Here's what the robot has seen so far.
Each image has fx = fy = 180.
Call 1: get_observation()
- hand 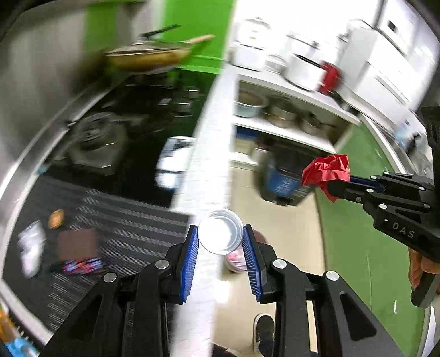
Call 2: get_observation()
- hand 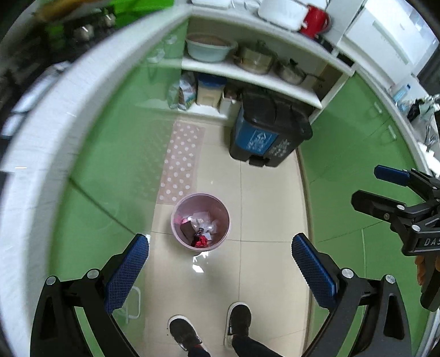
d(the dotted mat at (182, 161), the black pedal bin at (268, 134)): 50.9 cm.
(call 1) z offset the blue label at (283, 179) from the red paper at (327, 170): 92.7 cm.
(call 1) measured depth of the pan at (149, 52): 40.8 cm.
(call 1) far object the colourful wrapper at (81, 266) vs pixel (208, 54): Pixel (208, 54).
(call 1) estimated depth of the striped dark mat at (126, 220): 26.7 cm.
